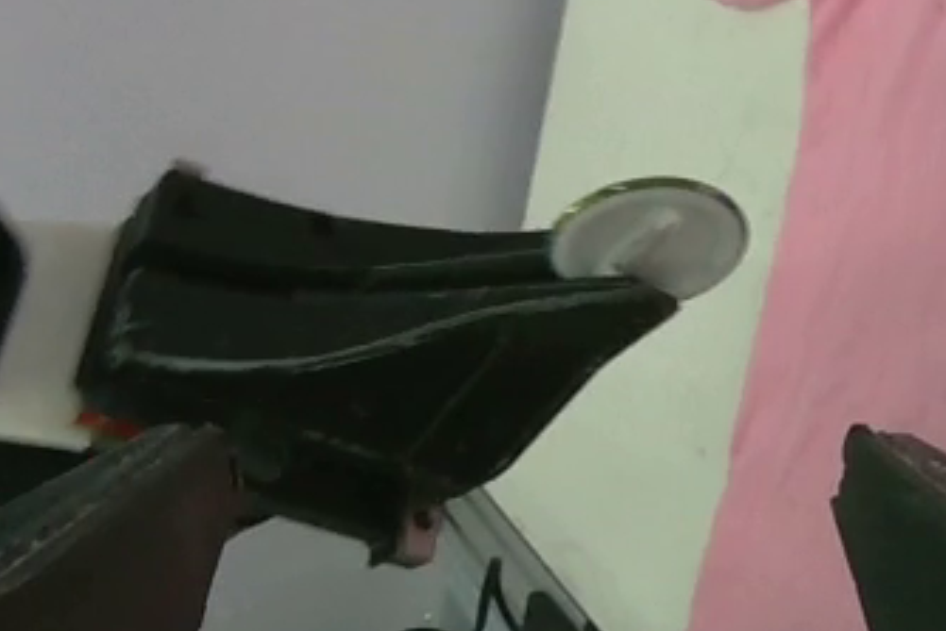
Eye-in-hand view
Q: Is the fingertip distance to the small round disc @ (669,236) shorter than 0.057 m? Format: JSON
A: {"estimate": false}
